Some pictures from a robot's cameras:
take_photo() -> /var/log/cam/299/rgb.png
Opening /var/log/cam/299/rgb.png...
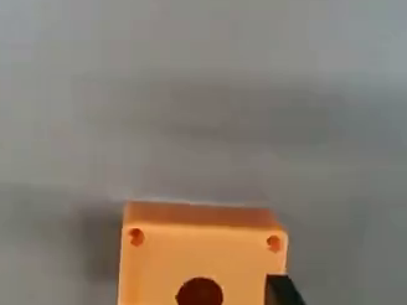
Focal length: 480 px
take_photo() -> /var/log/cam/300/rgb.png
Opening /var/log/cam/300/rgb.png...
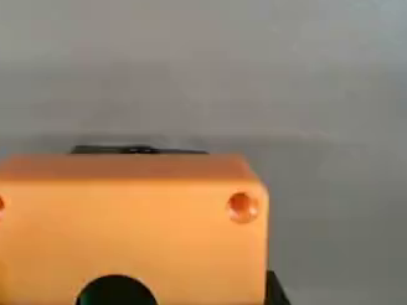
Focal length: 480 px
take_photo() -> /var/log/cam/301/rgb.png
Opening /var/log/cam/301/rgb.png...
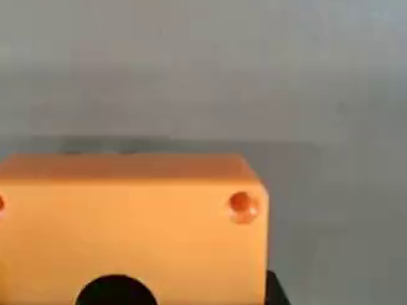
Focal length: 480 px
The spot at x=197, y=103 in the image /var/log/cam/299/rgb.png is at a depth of 241mm.
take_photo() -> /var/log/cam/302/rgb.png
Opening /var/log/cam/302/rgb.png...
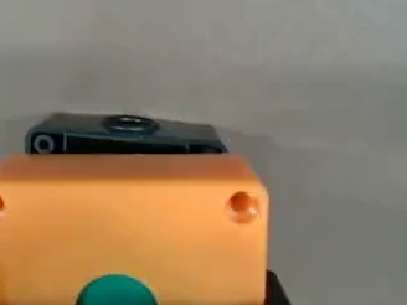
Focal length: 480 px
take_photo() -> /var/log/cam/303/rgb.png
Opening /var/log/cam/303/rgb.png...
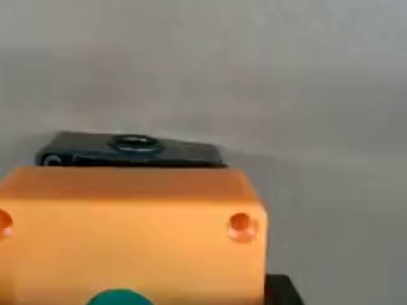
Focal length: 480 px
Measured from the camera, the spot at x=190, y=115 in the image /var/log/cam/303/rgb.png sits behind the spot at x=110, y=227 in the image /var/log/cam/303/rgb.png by 74mm.
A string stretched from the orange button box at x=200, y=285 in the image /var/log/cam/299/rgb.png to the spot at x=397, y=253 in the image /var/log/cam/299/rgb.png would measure 115mm.
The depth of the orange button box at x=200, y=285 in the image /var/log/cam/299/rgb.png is 227mm.
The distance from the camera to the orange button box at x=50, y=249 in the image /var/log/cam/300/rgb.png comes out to 119mm.
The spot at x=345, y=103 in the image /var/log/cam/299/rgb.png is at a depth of 251mm.
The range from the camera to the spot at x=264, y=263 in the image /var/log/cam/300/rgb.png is 126mm.
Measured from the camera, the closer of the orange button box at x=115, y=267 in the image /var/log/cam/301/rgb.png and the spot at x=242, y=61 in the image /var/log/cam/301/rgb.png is the orange button box at x=115, y=267 in the image /var/log/cam/301/rgb.png.
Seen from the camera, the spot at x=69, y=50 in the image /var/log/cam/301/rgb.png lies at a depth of 213mm.
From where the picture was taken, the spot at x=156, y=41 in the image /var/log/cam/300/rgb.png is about 223mm away.
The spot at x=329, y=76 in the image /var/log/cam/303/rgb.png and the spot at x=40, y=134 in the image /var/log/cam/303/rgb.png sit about 122mm from each other.
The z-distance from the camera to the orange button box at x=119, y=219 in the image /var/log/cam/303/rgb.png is 126mm.
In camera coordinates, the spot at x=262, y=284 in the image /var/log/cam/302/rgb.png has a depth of 126mm.
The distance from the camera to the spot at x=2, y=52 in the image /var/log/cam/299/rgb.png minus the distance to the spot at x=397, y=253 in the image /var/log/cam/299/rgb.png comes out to -51mm.
